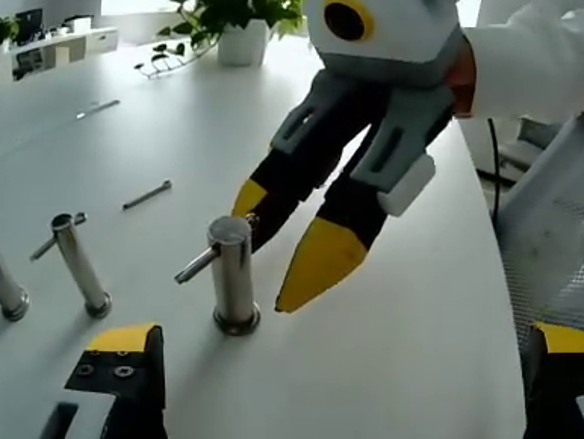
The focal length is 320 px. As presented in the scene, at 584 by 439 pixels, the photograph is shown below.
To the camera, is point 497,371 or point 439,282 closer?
point 497,371

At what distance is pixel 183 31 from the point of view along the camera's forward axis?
2.103ft

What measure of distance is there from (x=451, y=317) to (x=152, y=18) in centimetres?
376.4

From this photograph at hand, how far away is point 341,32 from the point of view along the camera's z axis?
13.6cm

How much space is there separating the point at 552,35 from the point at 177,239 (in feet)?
0.999

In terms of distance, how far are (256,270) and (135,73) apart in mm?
676

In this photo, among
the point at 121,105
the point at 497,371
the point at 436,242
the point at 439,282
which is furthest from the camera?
the point at 121,105

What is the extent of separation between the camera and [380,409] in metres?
0.135

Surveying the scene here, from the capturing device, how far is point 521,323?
19.3 cm

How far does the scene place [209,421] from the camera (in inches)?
4.93

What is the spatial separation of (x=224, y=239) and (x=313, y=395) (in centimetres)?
8.7

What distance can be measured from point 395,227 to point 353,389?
0.152 m

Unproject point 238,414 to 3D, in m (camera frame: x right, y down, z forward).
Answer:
(-0.028, 0.092, 0.131)

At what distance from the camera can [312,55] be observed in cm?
108.8

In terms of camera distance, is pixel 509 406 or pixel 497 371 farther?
pixel 497 371

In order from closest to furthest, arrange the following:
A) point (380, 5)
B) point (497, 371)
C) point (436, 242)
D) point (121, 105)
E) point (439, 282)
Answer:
point (380, 5) → point (497, 371) → point (439, 282) → point (436, 242) → point (121, 105)

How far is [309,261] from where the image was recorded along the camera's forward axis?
144 millimetres

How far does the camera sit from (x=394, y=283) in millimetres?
208

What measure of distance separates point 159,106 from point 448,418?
51.4 centimetres

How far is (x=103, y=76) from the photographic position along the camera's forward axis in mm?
625

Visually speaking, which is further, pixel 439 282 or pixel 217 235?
pixel 439 282

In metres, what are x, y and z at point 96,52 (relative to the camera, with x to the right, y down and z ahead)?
(-1.979, -1.522, 2.368)

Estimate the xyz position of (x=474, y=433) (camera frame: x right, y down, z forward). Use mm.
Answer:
(87, 115, 118)
